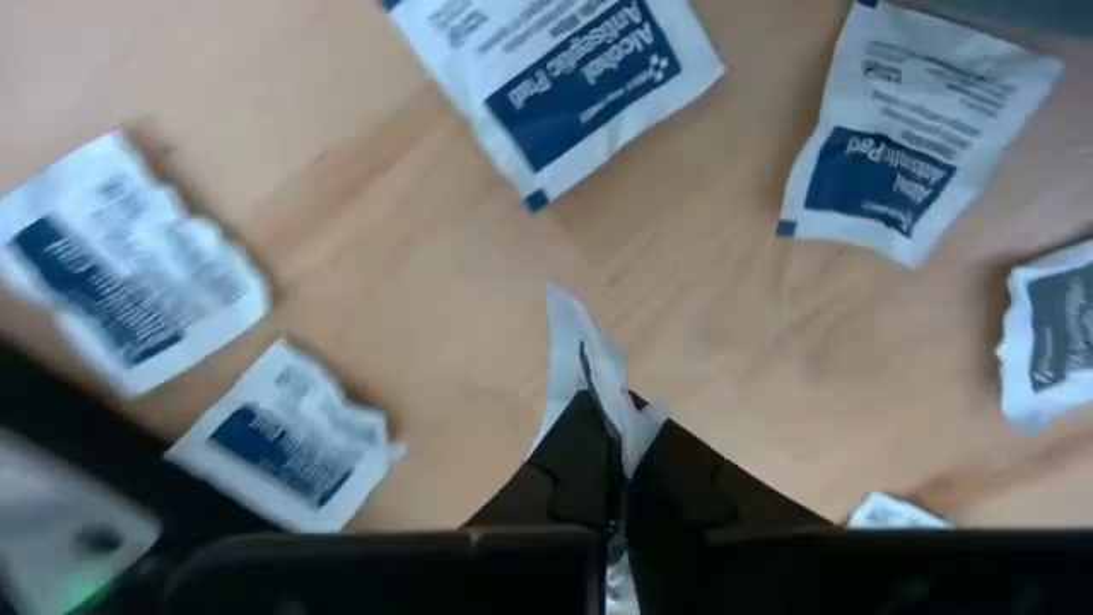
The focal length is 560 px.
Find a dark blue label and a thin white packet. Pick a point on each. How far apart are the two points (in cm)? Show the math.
Dark blue label: pixel (612, 62), depth ≈ 10.6 cm
Thin white packet: pixel (146, 284), depth ≈ 12.2 cm
Gap in the image plane ≈ 11.0 cm
Depth gap = 12.2 − 10.6 = 1.6 cm
Total distance = √(gap in the image plane² + depth gap²) = √(11.0² + 1.6²) = 11.1 cm
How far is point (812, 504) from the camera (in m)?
0.175
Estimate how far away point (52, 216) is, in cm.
11.3
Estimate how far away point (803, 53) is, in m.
0.109
